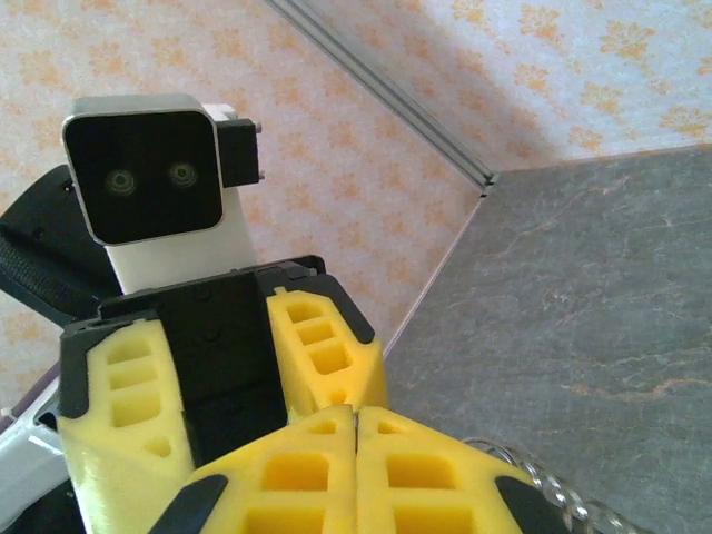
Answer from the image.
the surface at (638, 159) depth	22.1 inches
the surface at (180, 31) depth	27.6 inches
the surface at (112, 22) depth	26.4 inches
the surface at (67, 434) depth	3.7 inches
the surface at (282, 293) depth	5.7 inches
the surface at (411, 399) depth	26.2 inches
